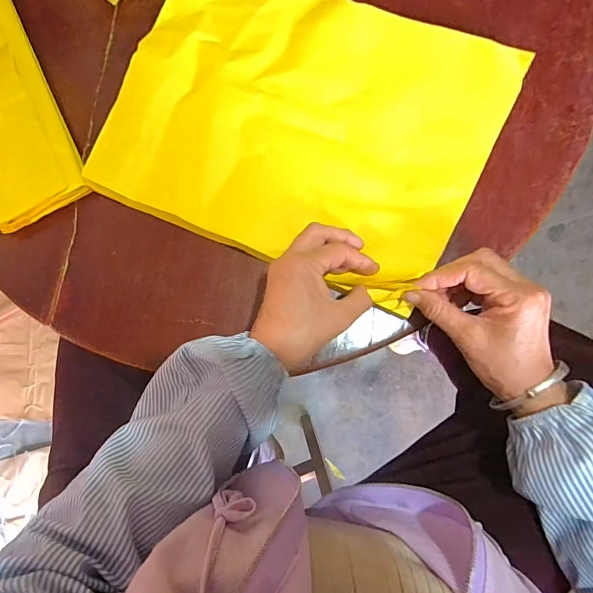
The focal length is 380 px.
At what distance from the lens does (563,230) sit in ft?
3.115

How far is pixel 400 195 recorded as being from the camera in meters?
0.392

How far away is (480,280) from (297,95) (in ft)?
0.803

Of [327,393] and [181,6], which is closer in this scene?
[181,6]

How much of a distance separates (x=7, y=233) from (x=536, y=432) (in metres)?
0.540

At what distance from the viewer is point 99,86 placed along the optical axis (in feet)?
1.377

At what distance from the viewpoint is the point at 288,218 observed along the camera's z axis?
38.6cm

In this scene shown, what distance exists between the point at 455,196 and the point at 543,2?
0.699 ft

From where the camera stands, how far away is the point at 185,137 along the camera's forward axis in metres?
0.387

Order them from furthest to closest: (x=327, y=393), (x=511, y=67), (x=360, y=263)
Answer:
(x=327, y=393), (x=511, y=67), (x=360, y=263)

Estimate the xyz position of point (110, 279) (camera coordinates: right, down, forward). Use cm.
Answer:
(-20.1, -1.8, 38.5)

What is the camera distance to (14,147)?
14.86 inches

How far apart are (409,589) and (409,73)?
417 millimetres

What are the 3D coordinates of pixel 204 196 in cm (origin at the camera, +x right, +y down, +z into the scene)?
(-9.6, -9.9, 38.4)

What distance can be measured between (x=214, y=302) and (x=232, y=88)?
214 millimetres

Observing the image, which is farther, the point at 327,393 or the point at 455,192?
the point at 327,393

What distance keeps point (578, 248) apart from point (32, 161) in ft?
3.403

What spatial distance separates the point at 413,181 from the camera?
393 millimetres

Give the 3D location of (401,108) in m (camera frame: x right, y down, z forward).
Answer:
(0.093, -0.177, 0.399)

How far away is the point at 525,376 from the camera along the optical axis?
32.9 cm

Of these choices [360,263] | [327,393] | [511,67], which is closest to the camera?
[360,263]

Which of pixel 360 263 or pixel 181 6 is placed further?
pixel 181 6

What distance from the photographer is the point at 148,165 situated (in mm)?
381
